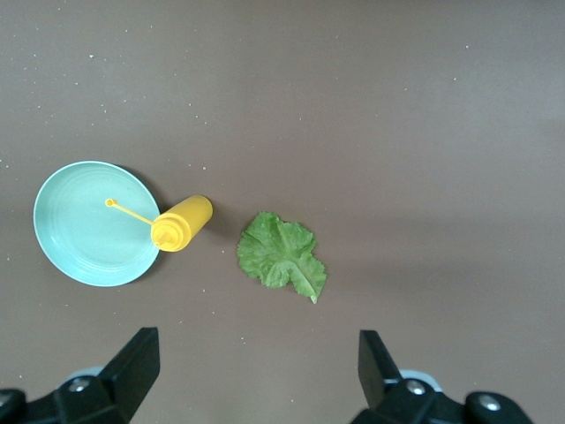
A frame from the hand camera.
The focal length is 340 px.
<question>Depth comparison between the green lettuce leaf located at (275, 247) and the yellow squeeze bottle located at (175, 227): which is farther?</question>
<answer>The green lettuce leaf, it's more distant.</answer>
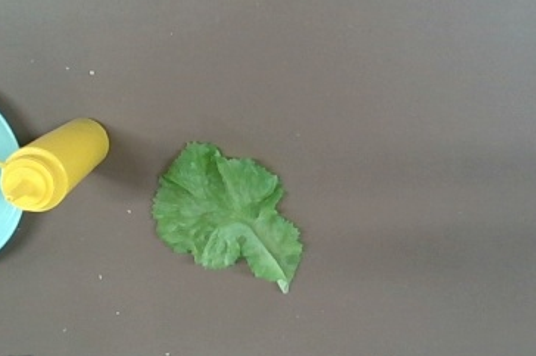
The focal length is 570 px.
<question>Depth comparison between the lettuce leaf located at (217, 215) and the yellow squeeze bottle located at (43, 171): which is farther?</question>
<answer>The lettuce leaf, it's more distant.</answer>
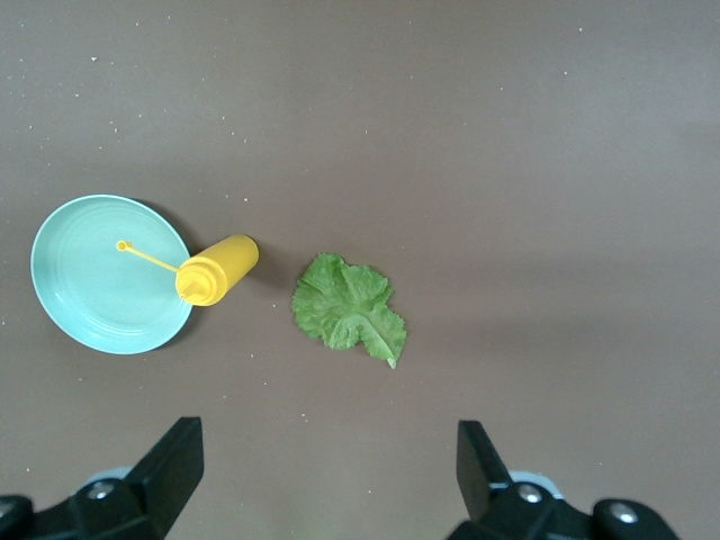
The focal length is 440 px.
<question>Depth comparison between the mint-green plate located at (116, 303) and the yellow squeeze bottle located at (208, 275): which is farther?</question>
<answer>The mint-green plate, it's more distant.</answer>
